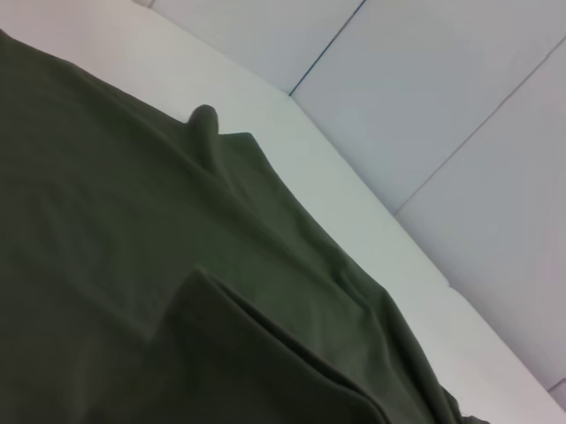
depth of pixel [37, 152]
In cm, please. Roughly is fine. Roughly 37 centimetres
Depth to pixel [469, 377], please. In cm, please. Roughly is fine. Roughly 61 centimetres
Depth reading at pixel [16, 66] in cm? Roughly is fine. Roughly 44 centimetres
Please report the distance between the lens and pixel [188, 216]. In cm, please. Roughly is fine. Roughly 44 centimetres
